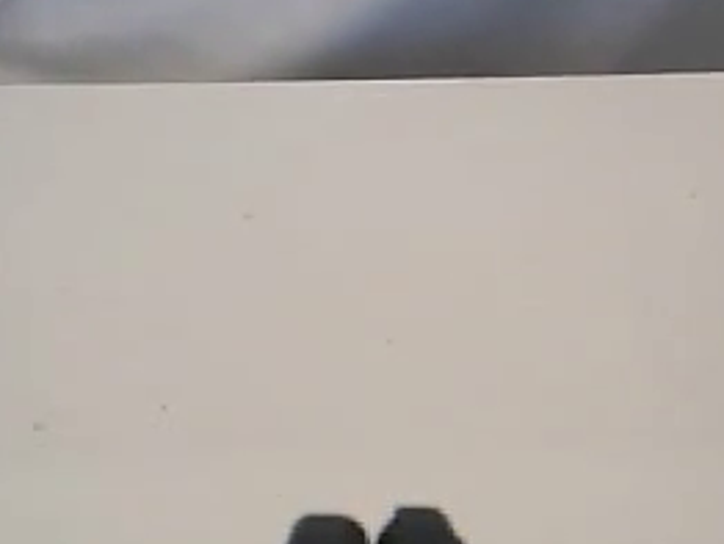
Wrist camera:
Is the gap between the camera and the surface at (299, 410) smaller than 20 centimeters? no
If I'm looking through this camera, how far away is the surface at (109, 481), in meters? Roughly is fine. 0.43 meters
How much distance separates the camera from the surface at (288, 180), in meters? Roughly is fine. 0.60 meters
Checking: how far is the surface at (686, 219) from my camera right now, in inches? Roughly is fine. 22 inches
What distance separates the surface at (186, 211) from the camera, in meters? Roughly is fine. 0.58 meters
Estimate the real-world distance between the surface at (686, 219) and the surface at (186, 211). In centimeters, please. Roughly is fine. 21 centimeters
